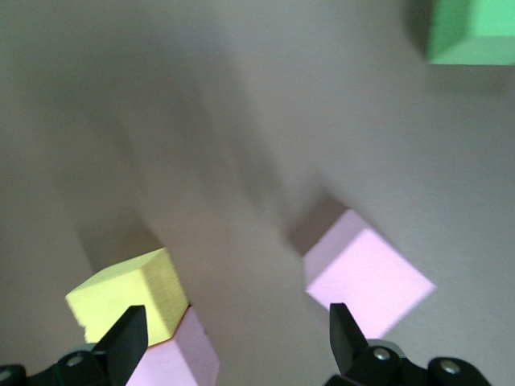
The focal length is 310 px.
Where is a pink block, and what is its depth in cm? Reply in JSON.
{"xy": [352, 268], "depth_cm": 20.5}
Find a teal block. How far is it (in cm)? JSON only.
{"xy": [472, 31], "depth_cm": 18.9}
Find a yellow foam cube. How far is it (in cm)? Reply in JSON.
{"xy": [146, 281], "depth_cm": 22.7}
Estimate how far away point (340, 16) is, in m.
0.24
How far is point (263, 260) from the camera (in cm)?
27.5
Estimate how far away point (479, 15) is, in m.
0.19
